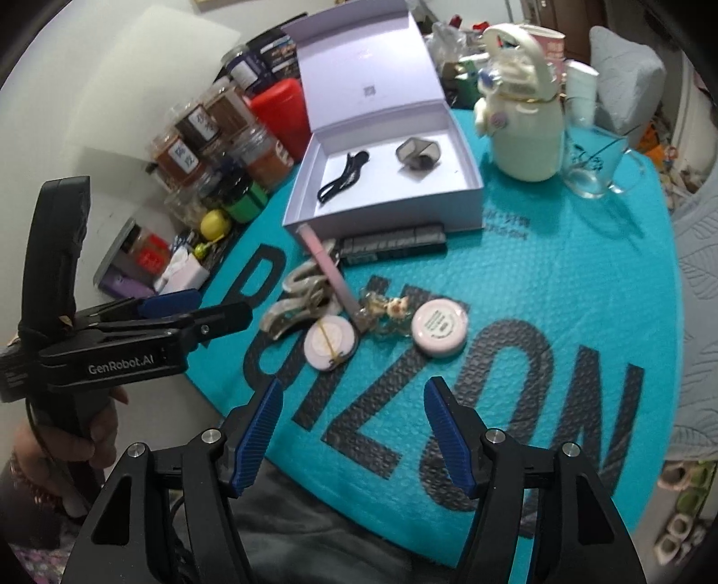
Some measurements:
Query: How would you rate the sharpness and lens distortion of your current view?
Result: The view is a little soft, with wide-angle distortion and dark corners.
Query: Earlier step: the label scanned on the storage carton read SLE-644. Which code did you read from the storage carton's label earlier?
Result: SLE-644
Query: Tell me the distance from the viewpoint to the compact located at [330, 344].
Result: 263 millimetres
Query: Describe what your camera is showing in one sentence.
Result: Black gripper jaws with blue pads reach toward a teal table with large dark lettering, which holds an open pale box, small round items, a white jug and a clear mug, with jars off to the left and a second gripper held in a hand.
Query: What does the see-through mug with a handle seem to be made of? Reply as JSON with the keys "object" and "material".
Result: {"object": "clear mug", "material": "glass or clear plastic"}
